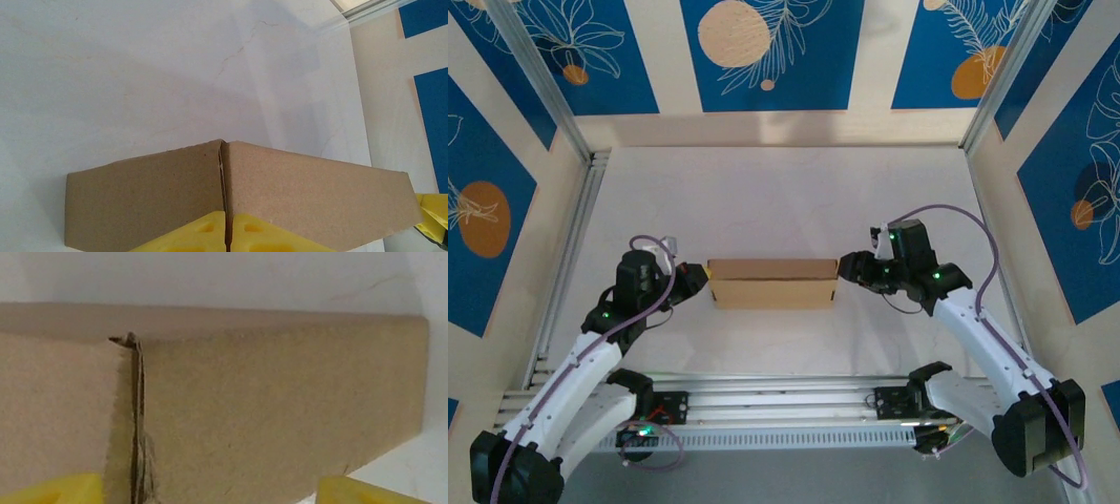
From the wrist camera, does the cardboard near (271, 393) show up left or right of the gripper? Right
